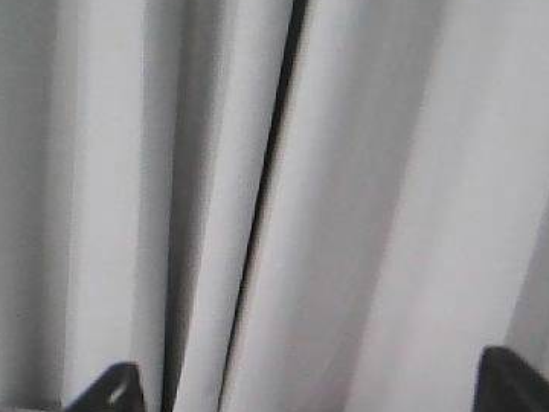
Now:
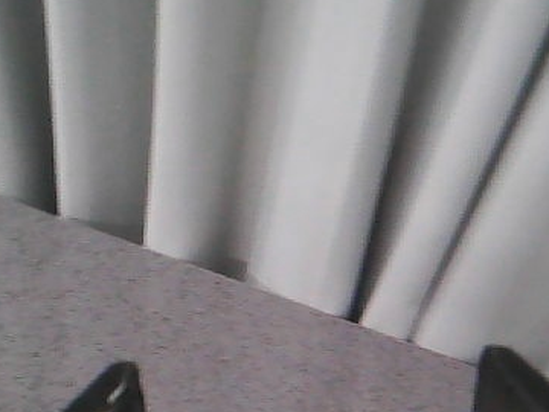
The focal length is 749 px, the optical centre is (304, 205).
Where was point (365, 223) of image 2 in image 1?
[153, 327]
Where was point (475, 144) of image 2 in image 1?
[224, 239]
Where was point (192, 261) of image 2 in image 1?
[4, 405]
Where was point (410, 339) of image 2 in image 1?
out of view
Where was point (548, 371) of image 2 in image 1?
out of view
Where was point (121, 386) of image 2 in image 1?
on the gripper
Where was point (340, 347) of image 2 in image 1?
out of view
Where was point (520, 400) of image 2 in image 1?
on the gripper
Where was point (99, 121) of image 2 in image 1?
out of view
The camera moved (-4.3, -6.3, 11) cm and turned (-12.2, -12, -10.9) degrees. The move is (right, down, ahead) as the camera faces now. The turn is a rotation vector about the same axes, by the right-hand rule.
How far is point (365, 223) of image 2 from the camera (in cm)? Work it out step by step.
In image 1: (153, 327)
Lens distortion: small
With the camera's turn undone = (153, 327) rotated by (12.2, 12, 10.9) degrees = (307, 151)
Disparity in y = 151 - 223 = -72 px
Pixels from centre = 151 - 205 = -54 px
Depth = (focal length × move down - pixels from centre × move ahead) / disparity = (749 × (-6.3) - (-54) × 11) / (-72) = (-4718.7 - (-594)) / (-72) = -4124.7 / (-72) = 57.3 cm
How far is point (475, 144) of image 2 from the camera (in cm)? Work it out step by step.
In image 1: (224, 239)
Lens distortion: small
With the camera's turn undone = (224, 239) rotated by (12.2, 12, 10.9) degrees = (391, 78)
Disparity in x = 391 - 475 = -84 px
Pixels from centre = 391 - 304 = 87 px
Depth = (focal length × move right - pixels from centre × move ahead) / disparity = (749 × (-4.3) - 87 × 11) / (-84) = (-3220.7 - 957) / (-84) = -4177.7 / (-84) = 49.7 cm
